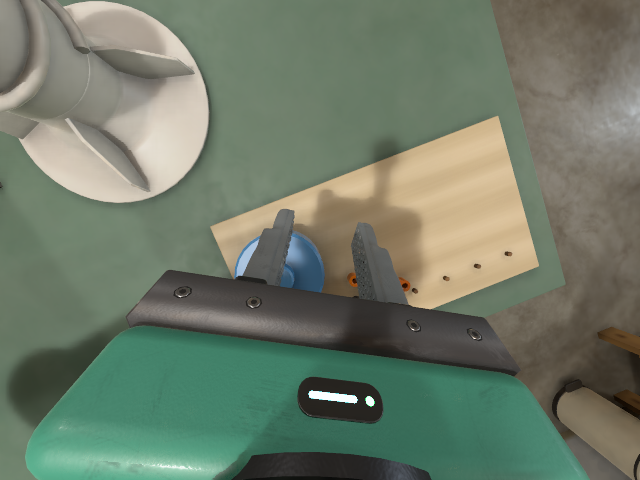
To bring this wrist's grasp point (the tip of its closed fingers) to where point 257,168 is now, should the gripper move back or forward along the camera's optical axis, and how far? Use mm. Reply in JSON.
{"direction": "forward", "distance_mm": 131}

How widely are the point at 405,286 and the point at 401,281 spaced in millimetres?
12

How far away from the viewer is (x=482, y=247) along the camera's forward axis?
0.31 m

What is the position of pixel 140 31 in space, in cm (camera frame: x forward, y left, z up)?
(25.9, 19.8, 23.0)

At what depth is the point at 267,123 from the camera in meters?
0.29

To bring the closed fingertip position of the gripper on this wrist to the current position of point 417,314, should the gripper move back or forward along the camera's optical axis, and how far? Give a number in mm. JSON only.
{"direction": "back", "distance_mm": 86}

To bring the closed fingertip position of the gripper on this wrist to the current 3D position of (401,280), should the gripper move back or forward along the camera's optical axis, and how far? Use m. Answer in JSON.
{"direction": "forward", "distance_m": 0.131}

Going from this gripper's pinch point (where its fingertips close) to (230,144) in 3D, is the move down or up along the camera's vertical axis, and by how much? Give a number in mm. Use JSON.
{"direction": "up", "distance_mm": 110}

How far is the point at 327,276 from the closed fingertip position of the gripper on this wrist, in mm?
152

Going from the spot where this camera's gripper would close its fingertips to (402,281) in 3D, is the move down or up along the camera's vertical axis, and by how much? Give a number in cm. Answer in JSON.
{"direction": "down", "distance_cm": 6.0}

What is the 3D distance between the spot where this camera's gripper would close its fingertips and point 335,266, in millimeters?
148

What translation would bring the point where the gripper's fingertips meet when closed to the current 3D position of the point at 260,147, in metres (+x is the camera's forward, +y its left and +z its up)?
(0.129, 0.077, 0.107)

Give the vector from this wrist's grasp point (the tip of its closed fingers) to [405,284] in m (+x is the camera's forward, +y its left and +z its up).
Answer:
(0.138, -0.108, -0.066)

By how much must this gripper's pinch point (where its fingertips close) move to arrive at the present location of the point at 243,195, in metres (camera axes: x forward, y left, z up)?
(0.133, 0.100, 0.048)

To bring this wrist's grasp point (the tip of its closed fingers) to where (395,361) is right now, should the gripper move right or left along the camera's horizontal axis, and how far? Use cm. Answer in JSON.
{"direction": "right", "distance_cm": 1.7}

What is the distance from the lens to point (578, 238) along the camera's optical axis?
1.24 metres

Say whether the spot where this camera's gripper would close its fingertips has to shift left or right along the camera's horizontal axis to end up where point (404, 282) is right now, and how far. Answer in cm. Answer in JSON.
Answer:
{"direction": "right", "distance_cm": 10.4}

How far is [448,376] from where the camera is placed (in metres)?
0.06
